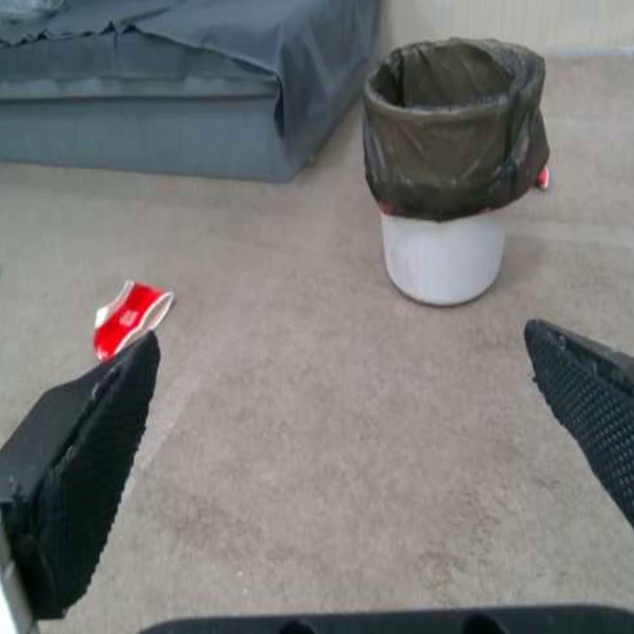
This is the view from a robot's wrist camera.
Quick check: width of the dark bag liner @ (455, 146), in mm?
Maybe 248 millimetres.

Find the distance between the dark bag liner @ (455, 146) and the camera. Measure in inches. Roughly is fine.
22 inches from the camera.

